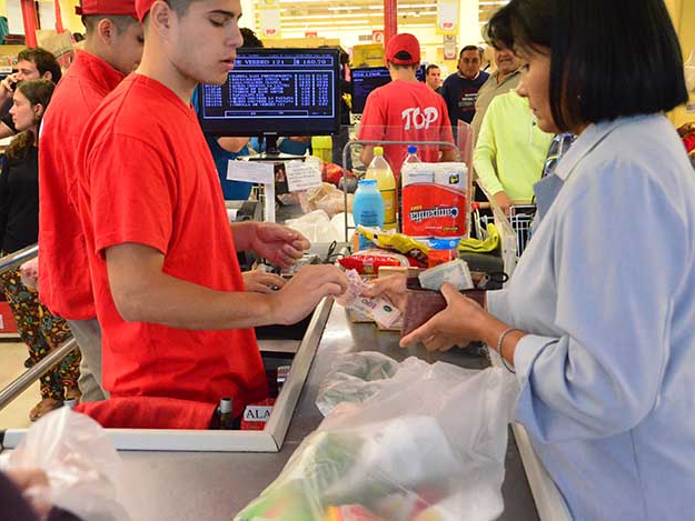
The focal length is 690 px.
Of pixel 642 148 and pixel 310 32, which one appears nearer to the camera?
pixel 642 148

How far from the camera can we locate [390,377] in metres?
1.52

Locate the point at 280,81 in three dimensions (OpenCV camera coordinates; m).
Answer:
(-0.30, -0.79, 3.05)

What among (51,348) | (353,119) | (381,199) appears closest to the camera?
(381,199)

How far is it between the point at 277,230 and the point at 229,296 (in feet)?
1.98

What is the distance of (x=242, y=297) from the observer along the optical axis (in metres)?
1.34

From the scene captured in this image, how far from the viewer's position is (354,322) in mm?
1918

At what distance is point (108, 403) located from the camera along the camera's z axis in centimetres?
136

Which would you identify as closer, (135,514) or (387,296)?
(135,514)

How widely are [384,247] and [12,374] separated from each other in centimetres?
343

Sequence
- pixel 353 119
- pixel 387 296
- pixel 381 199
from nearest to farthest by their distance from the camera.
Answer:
pixel 387 296 → pixel 381 199 → pixel 353 119

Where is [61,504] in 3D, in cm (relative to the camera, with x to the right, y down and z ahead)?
(-26, 22, 62)

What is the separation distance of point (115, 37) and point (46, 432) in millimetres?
1685

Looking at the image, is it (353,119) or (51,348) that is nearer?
(51,348)

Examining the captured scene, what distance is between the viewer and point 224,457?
1.21m

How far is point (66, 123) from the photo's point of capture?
2036mm

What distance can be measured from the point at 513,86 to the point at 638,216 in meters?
4.13

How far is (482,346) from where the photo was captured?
1703 mm

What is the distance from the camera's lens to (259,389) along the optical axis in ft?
5.18

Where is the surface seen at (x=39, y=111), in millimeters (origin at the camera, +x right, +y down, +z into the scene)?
(-1747, -845, 3887)

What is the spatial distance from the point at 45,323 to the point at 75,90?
2103 millimetres

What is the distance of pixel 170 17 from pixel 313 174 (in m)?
1.32

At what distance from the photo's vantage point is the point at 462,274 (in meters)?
1.57
